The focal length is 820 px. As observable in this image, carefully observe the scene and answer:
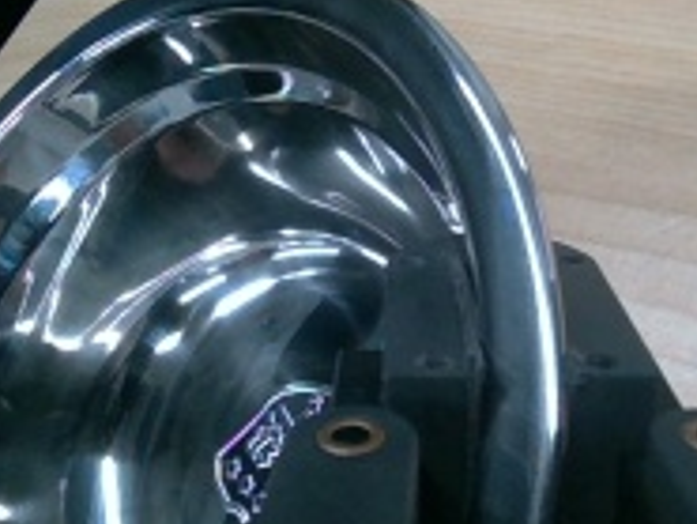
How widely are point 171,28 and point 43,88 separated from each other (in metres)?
0.035

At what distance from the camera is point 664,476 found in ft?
0.208

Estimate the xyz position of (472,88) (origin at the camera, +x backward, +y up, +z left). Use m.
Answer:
(-0.089, 0.019, -0.014)

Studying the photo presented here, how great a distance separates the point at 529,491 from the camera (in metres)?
0.071

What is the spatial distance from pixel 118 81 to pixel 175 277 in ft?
0.132

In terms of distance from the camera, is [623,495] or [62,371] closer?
[623,495]

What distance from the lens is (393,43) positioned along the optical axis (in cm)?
9.7

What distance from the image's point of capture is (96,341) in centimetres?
17.3

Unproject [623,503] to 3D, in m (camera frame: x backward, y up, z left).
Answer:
(-0.072, -0.022, -0.025)

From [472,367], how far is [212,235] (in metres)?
0.100

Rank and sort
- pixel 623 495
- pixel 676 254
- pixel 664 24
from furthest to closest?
1. pixel 664 24
2. pixel 676 254
3. pixel 623 495

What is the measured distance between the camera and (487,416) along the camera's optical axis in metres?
0.075

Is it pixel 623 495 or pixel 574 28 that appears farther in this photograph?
pixel 574 28

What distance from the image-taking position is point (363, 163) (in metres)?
0.139

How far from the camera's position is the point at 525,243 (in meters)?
0.079

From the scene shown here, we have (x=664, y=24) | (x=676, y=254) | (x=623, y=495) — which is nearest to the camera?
(x=623, y=495)

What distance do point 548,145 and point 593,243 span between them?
0.032 meters

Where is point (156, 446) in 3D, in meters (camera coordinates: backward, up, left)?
(-0.166, -0.037, 0.038)

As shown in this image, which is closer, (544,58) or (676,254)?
(676,254)

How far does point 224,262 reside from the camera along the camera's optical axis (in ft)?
0.546

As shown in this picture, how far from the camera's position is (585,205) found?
0.181m

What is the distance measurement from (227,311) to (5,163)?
5.3 centimetres

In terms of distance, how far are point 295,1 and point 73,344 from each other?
0.305 feet
